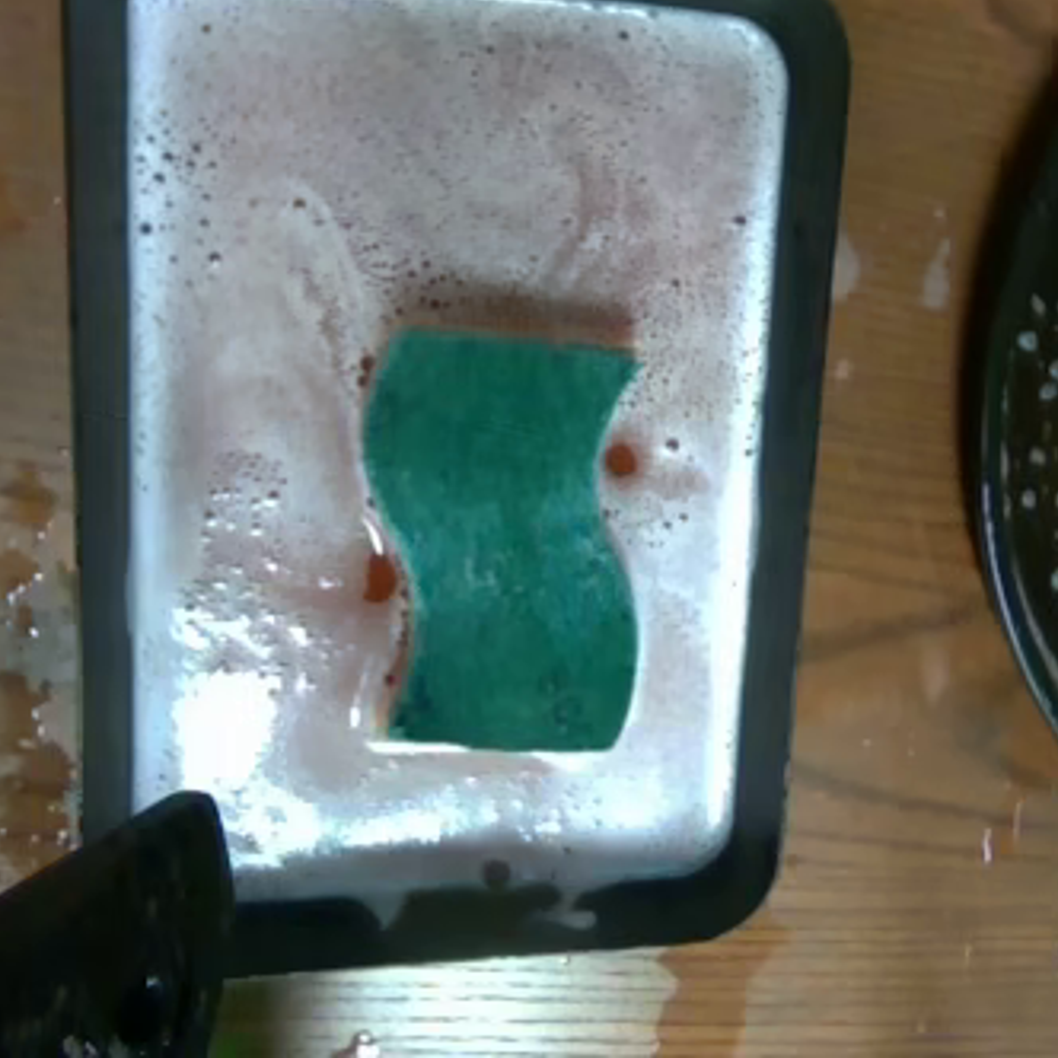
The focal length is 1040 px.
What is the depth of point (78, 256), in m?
0.243
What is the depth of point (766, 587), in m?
0.313
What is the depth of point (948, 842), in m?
0.364
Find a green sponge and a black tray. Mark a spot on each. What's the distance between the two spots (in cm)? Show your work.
Green sponge: at (492, 406), depth ~ 27.2 cm
Black tray: at (463, 925), depth ~ 29.9 cm
Difference across the image ~ 14.9 cm
Depth difference = 29.9 - 27.2 = 2.7 cm
Distance = sqrt(difference across the image**2 + depth difference**2) = sqrt(14.9**2 + 2.7**2) = 15.1 cm
